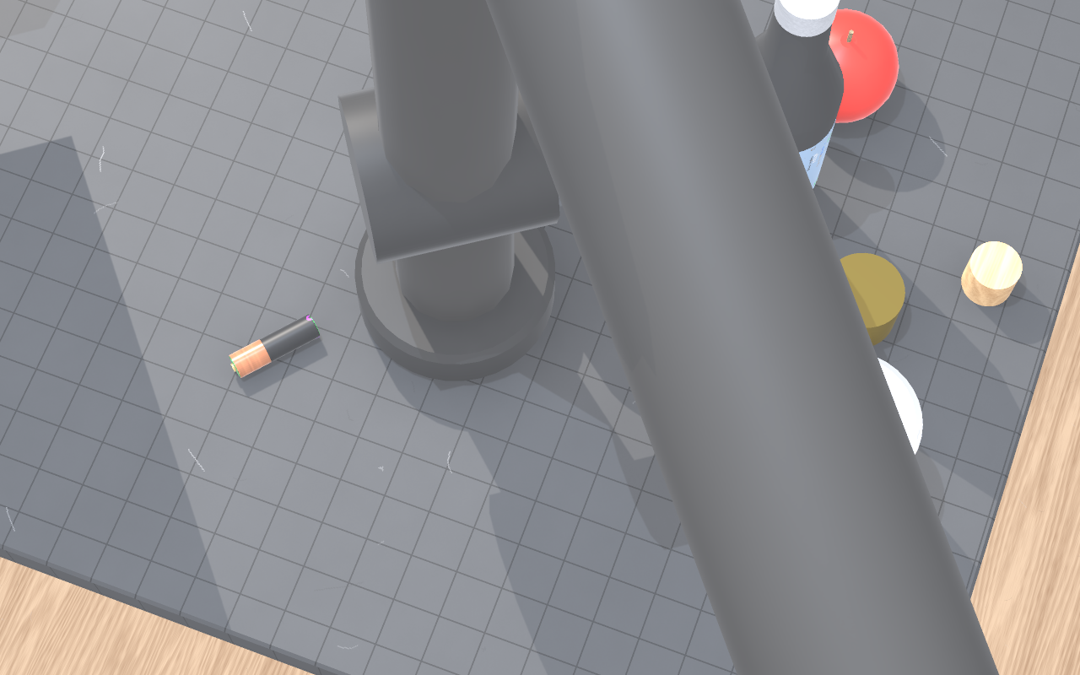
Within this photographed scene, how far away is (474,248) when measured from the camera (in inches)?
43.20

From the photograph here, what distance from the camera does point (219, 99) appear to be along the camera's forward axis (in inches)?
50.01

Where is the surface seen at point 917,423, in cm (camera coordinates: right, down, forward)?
(18.9, 4.3, 108.9)

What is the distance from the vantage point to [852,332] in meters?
0.563

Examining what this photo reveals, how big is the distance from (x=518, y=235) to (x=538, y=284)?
31mm

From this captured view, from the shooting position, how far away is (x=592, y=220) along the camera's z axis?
56.6cm

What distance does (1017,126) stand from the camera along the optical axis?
1.271m

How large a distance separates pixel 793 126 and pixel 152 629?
90.4 cm

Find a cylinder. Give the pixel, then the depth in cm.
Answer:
(991, 273), 120.9 cm

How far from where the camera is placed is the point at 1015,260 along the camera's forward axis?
121.2 centimetres

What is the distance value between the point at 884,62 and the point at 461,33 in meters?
0.442

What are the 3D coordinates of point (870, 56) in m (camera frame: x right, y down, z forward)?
(0.185, -0.158, 1.220)

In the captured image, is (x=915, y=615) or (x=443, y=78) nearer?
(x=915, y=615)

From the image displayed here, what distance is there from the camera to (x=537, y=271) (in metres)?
1.196

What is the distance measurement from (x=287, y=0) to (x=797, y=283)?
0.793 meters

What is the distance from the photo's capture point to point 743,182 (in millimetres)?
554

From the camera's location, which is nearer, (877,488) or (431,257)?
(877,488)
